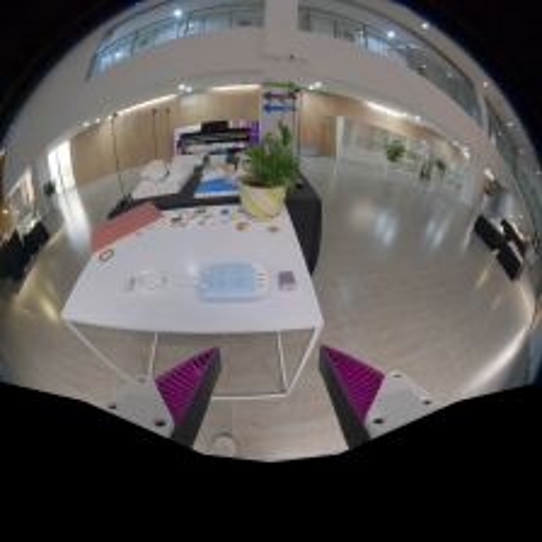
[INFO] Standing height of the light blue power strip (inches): 1.4
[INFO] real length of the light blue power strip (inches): 6.8
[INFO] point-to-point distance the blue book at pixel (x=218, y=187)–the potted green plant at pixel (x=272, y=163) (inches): 20.3
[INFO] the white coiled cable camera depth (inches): 21.4
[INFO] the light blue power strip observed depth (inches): 20.2
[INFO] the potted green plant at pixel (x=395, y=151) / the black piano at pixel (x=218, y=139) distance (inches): 152.6
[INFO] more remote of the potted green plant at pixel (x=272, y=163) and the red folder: red folder
